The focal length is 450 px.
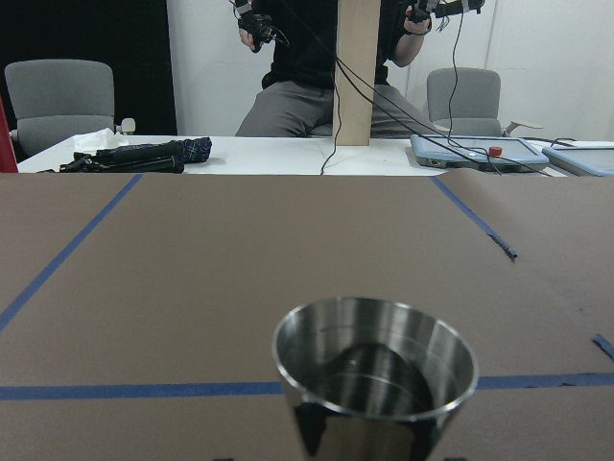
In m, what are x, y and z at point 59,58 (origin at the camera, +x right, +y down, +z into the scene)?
(-1.159, -0.818, 2.079)

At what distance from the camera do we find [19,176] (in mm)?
588

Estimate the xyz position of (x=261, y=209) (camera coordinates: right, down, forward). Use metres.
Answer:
(-0.052, -0.026, 0.505)

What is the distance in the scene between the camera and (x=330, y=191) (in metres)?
0.564

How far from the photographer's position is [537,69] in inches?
97.19

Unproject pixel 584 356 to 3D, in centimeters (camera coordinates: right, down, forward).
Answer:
(18.0, 8.0, 28.8)

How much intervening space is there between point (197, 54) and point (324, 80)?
103.8cm

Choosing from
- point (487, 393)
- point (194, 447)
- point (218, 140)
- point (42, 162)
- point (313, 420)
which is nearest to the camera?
point (313, 420)

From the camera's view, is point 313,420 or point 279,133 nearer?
point 313,420

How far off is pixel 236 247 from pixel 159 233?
8.3 centimetres

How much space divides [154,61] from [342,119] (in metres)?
1.359

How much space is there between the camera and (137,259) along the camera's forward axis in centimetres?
39.0

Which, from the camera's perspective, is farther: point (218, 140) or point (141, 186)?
point (218, 140)

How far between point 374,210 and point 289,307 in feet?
0.710

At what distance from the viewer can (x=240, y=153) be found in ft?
3.694

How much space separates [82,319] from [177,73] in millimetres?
2206

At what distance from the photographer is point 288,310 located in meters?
0.327

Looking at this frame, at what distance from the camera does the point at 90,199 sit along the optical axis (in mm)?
519

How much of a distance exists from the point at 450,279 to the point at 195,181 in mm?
358

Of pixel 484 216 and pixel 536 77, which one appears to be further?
pixel 536 77

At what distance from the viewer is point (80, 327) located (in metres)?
0.303

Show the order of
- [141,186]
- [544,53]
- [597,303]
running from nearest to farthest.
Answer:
[597,303] < [141,186] < [544,53]

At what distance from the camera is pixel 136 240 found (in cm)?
42.6
